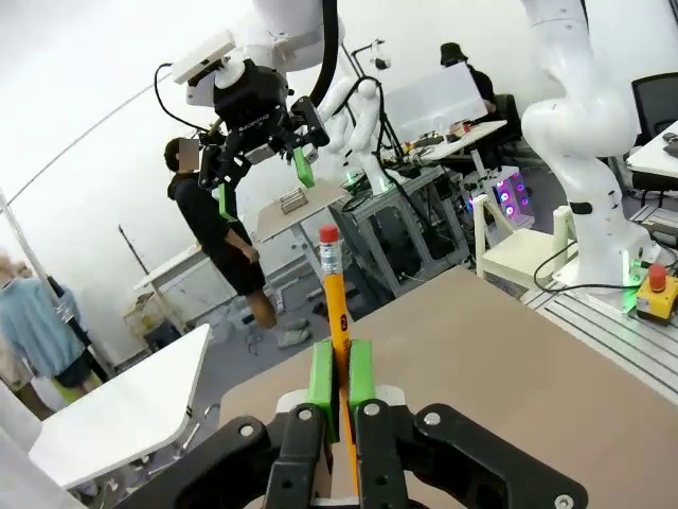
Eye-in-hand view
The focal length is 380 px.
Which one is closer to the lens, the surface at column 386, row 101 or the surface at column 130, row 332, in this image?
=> surface at column 386, row 101
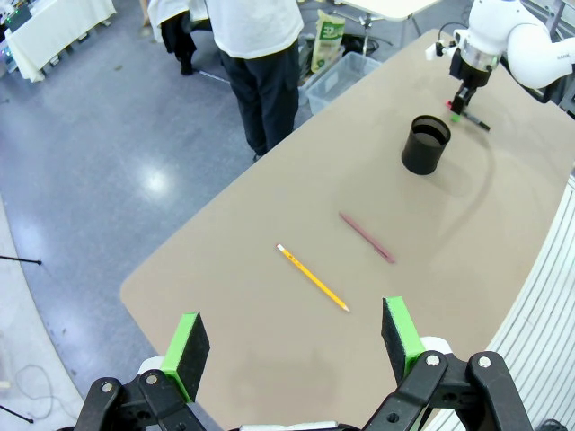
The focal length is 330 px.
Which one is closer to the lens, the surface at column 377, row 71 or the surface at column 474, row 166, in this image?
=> surface at column 474, row 166
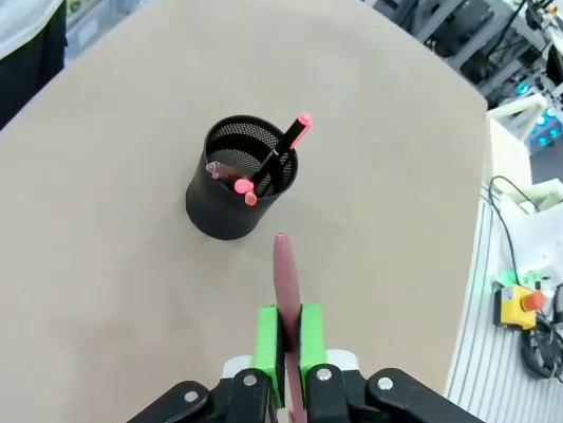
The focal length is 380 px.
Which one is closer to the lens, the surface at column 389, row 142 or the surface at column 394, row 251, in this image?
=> surface at column 394, row 251
